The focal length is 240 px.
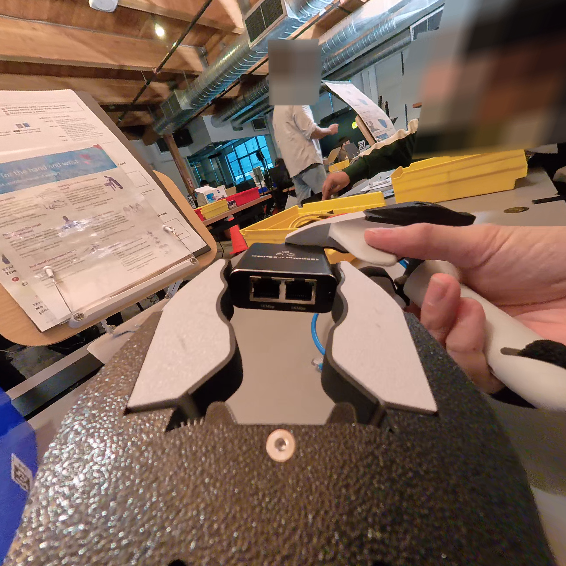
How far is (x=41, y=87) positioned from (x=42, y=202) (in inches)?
218.22

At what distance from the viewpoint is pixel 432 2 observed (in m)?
4.052

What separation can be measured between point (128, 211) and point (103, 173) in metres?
0.086

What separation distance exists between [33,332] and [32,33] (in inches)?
191.09

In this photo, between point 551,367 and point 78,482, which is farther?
point 551,367

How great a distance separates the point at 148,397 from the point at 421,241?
5.53 inches

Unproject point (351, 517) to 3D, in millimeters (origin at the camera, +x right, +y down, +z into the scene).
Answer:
(12, 40, 40)

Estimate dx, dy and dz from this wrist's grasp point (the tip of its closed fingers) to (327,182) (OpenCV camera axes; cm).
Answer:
(16.8, -37.3, 75.8)

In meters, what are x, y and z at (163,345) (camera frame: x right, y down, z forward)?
(-0.038, 0.020, 0.076)

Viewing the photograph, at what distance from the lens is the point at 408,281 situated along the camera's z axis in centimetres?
15.7

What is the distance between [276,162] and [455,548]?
433.0 cm

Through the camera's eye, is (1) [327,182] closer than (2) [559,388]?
No

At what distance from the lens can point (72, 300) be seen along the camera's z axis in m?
0.350

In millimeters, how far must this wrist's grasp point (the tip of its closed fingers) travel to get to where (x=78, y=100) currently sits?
660

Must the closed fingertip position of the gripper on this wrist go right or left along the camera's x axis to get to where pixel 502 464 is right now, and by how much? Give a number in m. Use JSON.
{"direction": "right", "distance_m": 0.046}

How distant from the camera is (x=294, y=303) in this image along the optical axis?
0.114 meters

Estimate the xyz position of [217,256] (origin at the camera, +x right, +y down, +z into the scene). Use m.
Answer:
(-1.136, -0.456, 4.148)

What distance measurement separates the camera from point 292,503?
42mm

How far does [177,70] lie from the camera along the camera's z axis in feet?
13.808

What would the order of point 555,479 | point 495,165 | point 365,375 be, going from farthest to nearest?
point 495,165, point 555,479, point 365,375

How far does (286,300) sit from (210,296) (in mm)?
36

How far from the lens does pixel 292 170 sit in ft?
7.058

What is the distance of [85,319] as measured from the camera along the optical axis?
1.133 ft

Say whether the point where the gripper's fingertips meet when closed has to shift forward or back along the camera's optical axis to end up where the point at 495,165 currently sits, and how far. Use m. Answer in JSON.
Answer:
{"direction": "forward", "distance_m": 0.428}

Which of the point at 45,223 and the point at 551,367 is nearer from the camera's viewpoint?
the point at 551,367

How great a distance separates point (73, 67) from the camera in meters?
3.725

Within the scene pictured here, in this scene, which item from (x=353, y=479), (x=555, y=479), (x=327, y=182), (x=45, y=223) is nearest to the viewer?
(x=353, y=479)
